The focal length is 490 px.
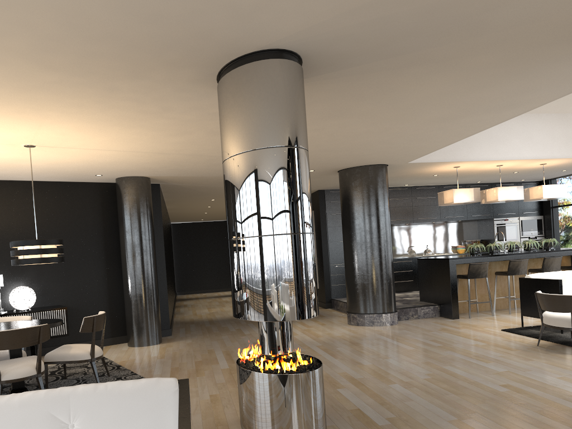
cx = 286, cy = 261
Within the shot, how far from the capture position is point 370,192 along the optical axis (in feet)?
27.3

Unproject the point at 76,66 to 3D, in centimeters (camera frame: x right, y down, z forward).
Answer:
(-144, -135, 339)

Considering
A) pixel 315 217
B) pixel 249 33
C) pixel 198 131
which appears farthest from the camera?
pixel 315 217

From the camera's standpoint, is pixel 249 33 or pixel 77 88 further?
pixel 77 88

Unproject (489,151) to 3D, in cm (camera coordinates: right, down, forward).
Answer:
(359, -195, 870)

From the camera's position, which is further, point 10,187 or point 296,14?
point 10,187

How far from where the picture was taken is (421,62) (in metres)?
3.75

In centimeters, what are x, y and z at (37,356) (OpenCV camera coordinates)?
(-247, 94, 490)

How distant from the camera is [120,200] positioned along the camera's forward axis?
7.91m

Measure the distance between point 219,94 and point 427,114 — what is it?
2607 millimetres

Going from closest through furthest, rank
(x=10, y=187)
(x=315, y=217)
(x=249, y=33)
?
(x=249, y=33) → (x=10, y=187) → (x=315, y=217)

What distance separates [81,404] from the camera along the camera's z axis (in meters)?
2.25

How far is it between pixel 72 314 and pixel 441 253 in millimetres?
8864

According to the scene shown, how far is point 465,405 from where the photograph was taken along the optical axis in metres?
4.07

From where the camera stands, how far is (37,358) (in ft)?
16.1

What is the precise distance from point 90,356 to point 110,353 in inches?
83.3

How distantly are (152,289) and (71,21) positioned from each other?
222 inches

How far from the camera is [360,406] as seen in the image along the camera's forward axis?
4.22m

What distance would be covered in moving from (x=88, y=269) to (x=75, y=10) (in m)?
6.02

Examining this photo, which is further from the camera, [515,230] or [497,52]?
[515,230]

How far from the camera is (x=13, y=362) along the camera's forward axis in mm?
4969

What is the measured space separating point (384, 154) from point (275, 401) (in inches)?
199

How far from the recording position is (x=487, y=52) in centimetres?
364
